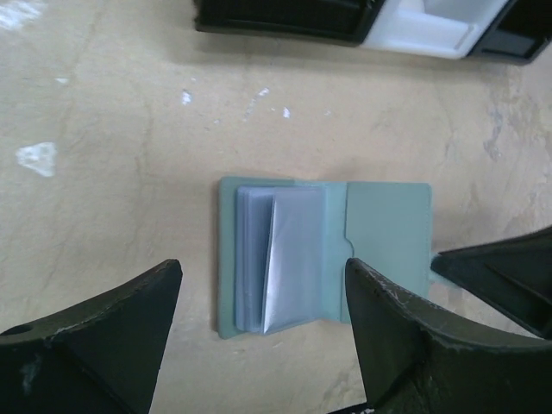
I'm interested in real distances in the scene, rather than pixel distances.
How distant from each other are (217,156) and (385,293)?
0.148m

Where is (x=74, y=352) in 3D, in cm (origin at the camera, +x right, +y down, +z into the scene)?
(-4.3, 3.0, 6.9)

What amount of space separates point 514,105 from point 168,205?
1.371ft

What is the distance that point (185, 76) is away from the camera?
20.4 centimetres

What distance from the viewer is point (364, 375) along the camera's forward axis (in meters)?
0.116

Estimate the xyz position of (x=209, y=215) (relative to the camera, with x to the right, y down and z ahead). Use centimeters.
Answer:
(-4.5, 0.3, 21.3)

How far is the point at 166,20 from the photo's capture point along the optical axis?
7.74 inches

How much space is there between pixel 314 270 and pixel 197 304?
81 millimetres

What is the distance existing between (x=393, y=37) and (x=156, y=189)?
0.197 metres

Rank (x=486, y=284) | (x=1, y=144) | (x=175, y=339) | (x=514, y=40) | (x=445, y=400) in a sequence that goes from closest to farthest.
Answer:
1. (x=445, y=400)
2. (x=1, y=144)
3. (x=175, y=339)
4. (x=486, y=284)
5. (x=514, y=40)

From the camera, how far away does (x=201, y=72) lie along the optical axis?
0.208 metres

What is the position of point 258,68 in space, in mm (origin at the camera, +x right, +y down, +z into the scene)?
(-15, -96, 228)

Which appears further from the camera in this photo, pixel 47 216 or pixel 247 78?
pixel 247 78

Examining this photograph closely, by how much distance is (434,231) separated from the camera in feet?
1.073

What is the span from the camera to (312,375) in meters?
0.259

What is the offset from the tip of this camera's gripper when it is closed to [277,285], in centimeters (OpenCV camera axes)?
(0.6, 2.3, 6.3)

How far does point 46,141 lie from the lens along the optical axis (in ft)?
0.555

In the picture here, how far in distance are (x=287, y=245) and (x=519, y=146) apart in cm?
36.0

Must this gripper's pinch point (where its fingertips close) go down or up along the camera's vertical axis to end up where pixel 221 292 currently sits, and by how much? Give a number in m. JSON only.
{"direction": "down", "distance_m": 0.029}

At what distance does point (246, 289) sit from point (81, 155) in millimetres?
120

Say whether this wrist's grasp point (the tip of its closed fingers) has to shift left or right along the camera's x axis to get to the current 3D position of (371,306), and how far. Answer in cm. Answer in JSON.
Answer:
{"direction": "right", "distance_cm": 3.7}

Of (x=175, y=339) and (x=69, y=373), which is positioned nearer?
(x=69, y=373)

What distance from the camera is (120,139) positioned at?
0.611 feet

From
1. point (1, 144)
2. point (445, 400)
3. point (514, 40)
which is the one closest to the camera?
point (445, 400)

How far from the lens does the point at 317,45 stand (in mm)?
252

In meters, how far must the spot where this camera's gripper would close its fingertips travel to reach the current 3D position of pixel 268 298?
0.066
